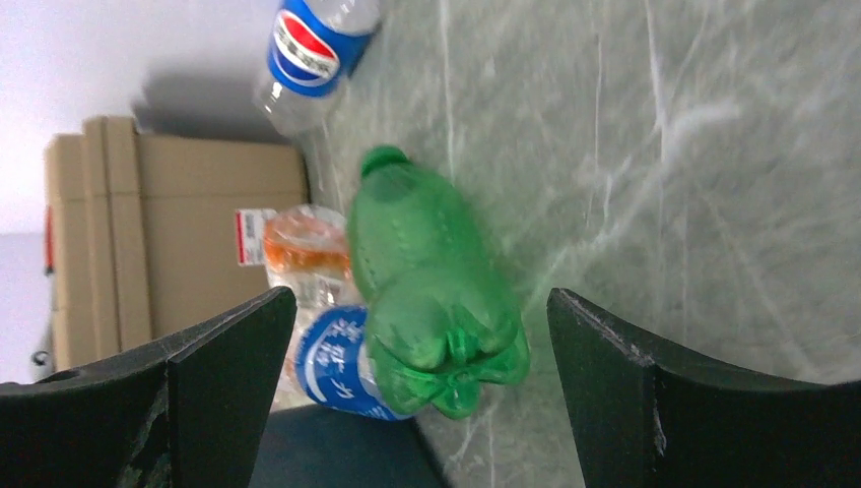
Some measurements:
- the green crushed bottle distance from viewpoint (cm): 14.6
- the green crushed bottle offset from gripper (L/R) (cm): right 0.8
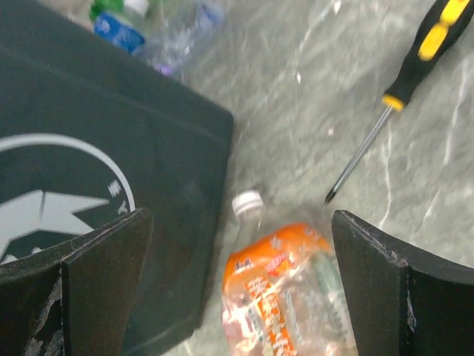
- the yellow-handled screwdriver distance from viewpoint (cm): 23.5
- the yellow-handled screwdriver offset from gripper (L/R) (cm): right 14.5
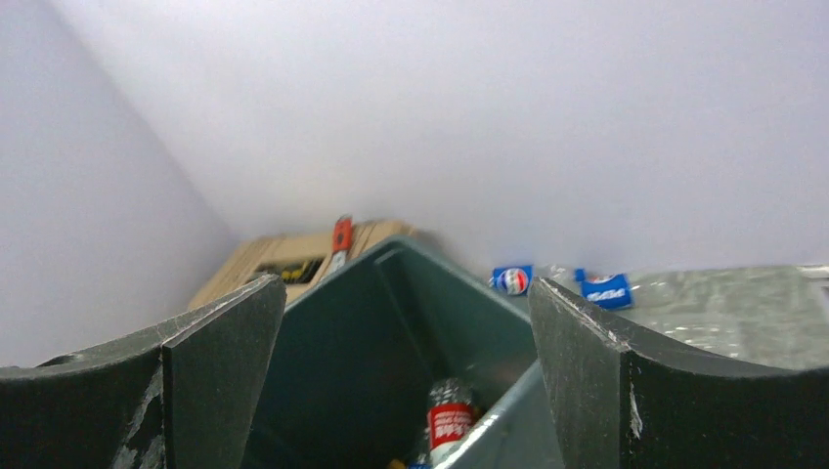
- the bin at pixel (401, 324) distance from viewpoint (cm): 55.5
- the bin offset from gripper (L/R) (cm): left 2.2
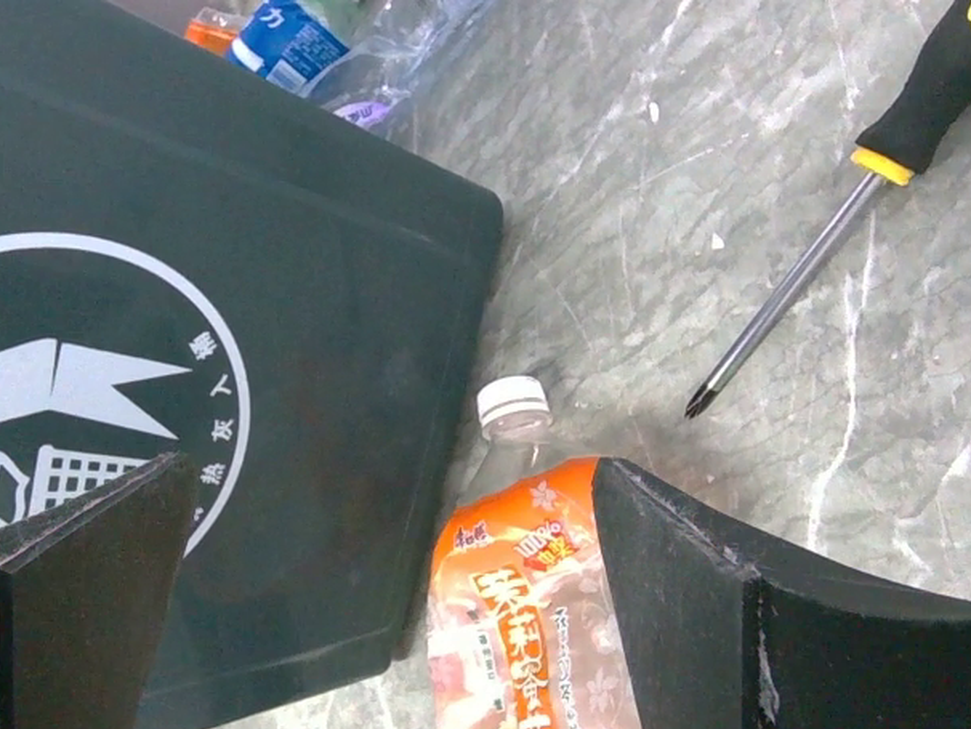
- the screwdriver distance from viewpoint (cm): 19.1
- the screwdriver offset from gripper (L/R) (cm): right 15.5
